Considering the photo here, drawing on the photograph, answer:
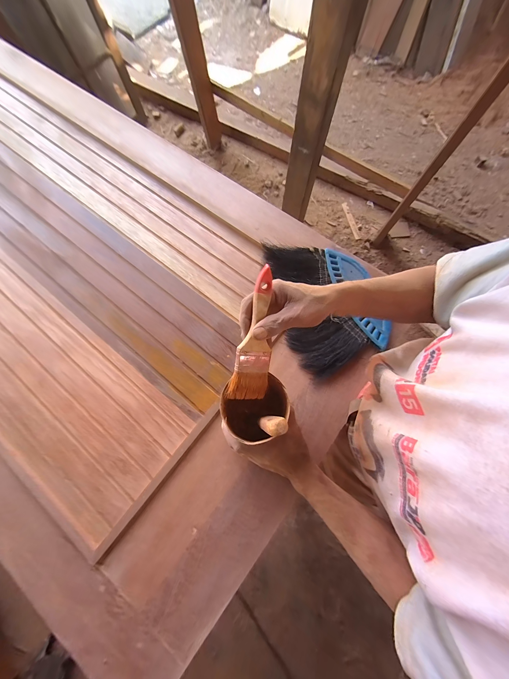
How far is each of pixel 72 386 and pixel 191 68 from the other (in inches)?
73.81

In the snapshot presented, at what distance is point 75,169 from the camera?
2.118ft

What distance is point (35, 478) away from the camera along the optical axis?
1.404 ft

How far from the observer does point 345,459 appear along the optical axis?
1.558ft

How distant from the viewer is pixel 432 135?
1744mm

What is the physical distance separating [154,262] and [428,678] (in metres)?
0.746

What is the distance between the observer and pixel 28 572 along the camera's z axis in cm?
38.2

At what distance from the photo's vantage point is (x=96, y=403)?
1.534 ft

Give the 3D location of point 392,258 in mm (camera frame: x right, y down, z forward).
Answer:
(897, -528, 1485)

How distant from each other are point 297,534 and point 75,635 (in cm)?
98.8

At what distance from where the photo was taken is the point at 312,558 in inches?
42.67

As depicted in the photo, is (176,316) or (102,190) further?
(102,190)

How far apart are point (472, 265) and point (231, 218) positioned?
49.3 cm

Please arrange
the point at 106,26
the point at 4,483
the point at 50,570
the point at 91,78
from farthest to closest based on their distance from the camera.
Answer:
the point at 91,78 > the point at 106,26 > the point at 4,483 > the point at 50,570

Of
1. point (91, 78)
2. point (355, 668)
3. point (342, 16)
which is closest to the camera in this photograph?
point (342, 16)

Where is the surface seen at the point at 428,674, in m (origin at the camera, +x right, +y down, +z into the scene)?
(0.171, 0.328, 0.224)

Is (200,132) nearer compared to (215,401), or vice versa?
(215,401)

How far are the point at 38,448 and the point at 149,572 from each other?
30.9cm

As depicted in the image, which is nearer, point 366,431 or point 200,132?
point 366,431

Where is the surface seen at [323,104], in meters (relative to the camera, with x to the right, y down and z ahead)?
(0.232, -0.792, 0.771)

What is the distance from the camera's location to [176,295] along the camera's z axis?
534 millimetres

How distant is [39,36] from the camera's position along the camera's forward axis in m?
1.308

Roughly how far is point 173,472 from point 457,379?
1.485 feet
